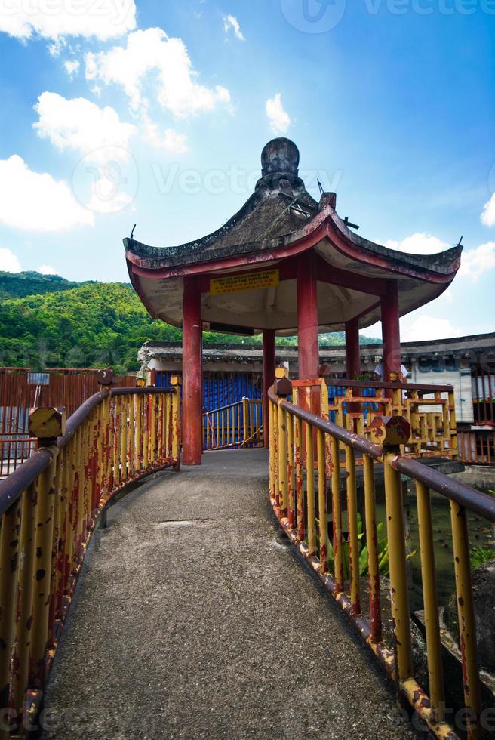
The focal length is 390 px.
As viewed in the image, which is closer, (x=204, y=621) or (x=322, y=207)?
(x=204, y=621)

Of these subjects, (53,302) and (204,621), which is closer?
(204,621)

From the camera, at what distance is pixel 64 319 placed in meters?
42.5

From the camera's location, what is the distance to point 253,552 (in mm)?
2615

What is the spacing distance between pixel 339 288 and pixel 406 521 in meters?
4.53

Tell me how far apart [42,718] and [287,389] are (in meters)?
2.39

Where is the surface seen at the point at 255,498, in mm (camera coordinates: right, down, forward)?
(76, 1228, 3711)

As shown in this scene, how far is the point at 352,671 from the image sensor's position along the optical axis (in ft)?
5.29

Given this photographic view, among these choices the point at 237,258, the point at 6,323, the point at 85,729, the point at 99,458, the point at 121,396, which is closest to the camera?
the point at 85,729

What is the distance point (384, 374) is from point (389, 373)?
69 centimetres

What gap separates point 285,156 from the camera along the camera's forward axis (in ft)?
26.1

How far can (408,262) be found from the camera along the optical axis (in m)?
6.06

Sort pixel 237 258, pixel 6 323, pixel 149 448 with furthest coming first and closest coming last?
pixel 6 323 > pixel 237 258 > pixel 149 448

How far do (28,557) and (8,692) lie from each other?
36 cm

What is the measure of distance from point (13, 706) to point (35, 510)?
23.5 inches

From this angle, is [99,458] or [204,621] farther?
[99,458]

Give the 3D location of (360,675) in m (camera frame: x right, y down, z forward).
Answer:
(0.46, 1.25, 1.59)

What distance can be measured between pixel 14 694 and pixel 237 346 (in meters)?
14.6

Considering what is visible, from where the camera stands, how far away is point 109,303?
52.5 m

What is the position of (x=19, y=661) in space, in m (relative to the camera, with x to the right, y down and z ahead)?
(-0.75, 0.95, 1.27)

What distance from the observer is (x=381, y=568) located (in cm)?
383

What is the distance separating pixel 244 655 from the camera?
5.63ft

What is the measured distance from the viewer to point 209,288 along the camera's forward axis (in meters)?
6.31
